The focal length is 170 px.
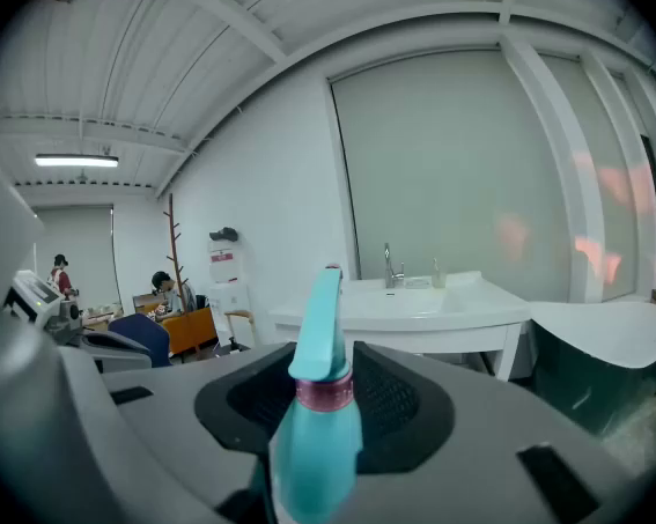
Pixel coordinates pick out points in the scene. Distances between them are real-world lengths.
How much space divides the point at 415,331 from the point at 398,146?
3.821ft

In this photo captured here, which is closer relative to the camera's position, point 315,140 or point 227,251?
point 315,140

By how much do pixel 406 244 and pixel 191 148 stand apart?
9.624 feet

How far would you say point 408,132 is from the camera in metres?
0.976

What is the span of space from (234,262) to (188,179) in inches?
73.76

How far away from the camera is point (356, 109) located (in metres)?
1.106

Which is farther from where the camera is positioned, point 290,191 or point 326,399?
point 290,191

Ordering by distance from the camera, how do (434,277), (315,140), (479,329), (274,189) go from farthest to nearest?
(274,189) → (315,140) → (434,277) → (479,329)

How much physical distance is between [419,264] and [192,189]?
9.675 feet

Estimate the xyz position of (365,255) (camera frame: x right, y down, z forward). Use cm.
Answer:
(26.4, -4.9, 122.7)

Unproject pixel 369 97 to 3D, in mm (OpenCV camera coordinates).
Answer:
(325, -1296, 1046)

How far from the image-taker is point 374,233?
3.872 feet

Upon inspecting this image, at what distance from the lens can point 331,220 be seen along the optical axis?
1.146 m

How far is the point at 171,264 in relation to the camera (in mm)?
2437

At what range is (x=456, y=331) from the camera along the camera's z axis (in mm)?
464

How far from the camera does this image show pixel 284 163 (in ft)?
4.176

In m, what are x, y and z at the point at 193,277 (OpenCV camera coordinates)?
(-1.993, 0.231, 2.234)

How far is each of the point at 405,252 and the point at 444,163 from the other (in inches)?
25.60

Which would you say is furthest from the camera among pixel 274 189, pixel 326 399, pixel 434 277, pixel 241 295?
pixel 241 295

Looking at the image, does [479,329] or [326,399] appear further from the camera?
[479,329]

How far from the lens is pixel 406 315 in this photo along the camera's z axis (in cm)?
54.6

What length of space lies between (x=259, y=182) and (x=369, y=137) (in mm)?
987

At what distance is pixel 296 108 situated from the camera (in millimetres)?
1167
